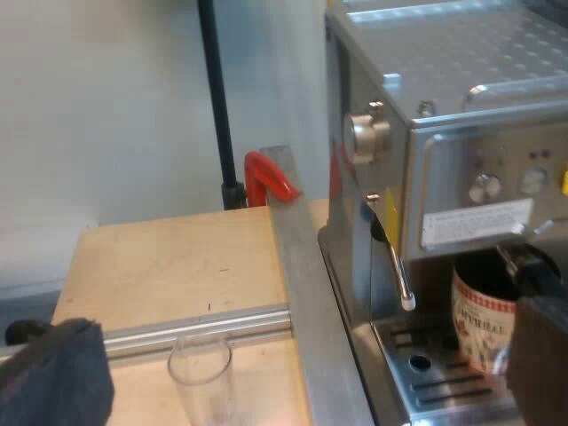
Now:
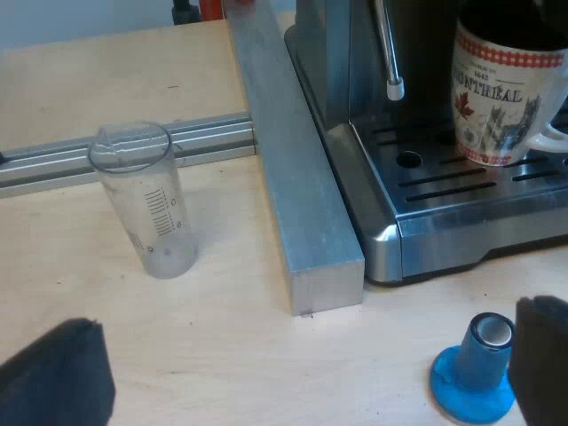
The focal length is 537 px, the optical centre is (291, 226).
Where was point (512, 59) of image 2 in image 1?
[496, 307]
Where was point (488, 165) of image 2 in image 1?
[486, 372]
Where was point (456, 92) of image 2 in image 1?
[456, 317]
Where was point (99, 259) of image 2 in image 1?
out of view
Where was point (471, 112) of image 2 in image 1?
[468, 334]
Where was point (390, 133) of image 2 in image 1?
[406, 335]
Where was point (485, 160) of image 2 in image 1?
[483, 368]
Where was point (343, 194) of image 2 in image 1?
[366, 391]
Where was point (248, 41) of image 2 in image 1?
[288, 238]
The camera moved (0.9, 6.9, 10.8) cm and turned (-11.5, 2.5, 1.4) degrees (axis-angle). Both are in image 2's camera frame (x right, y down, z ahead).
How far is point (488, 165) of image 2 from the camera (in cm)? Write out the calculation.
Match in image 1: (486, 372)
Lens distortion: small
With the camera's turn undone = (486, 372) rotated by (11.5, -2.5, -1.4) degrees = (456, 255)
Parallax in y = 255 − 165 = 90 px
Pixels from centre = 255 − 226 = 29 px
Depth = (focal length × move down − pixels from centre × move ahead) ÷ parallax = (537 × 6.9 − 29 × 10.8) ÷ 90 = (3705.3 − 313.2) ÷ 90 = 3392.1 ÷ 90 = 37.7 cm
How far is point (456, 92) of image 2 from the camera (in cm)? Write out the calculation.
Match in image 1: (456, 317)
Lens distortion: small
With the camera's turn undone = (456, 317) rotated by (11.5, -2.5, -1.4) degrees = (430, 204)
Parallax in y = 204 − 92 = 112 px
Pixels from centre = 204 − 226 = -22 px
Depth = (focal length × move down − pixels from centre × move ahead) ÷ parallax = (537 × 6.9 − (-22) × 10.8) ÷ 112 = (3705.3 − (-237.6)) ÷ 112 = 3942.9 ÷ 112 = 35.2 cm
